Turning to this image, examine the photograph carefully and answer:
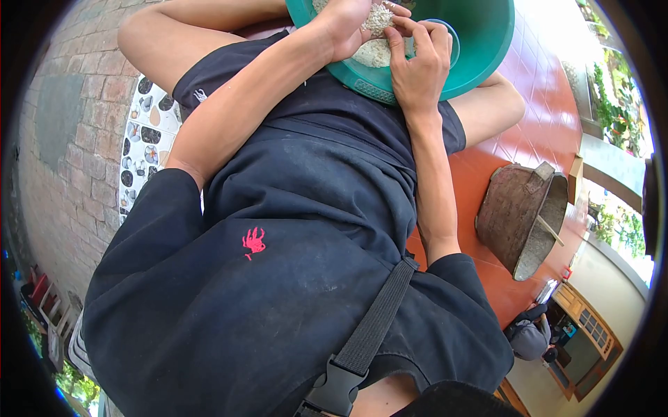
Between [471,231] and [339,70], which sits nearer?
[339,70]

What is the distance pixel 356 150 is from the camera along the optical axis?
23.6cm

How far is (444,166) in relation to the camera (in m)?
0.28

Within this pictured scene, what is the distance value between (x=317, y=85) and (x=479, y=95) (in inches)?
12.42

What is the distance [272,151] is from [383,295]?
18.1cm

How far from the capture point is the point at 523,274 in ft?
1.52

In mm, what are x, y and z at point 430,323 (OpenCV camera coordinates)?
(94, 110, 166)

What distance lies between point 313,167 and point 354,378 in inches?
7.44

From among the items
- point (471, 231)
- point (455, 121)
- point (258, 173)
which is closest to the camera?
point (258, 173)

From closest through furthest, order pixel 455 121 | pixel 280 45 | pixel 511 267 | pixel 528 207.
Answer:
pixel 280 45
pixel 455 121
pixel 528 207
pixel 511 267

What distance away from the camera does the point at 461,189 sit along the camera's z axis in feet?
1.66

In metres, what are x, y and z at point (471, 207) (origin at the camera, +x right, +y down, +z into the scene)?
(0.417, 0.001, 0.541)

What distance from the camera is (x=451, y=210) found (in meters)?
0.31

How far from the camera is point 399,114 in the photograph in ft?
0.91

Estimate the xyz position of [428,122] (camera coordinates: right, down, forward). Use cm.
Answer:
(12.5, -11.1, 24.1)

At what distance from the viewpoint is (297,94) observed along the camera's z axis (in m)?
0.24

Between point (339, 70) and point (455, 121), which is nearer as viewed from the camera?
point (339, 70)

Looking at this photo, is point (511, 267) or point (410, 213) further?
point (511, 267)

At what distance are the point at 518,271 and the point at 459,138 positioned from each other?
0.54 metres

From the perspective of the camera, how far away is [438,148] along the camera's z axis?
0.26 metres

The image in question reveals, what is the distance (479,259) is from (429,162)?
0.57 m

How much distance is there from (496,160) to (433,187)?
0.42 m

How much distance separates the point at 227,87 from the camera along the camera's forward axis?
181 millimetres
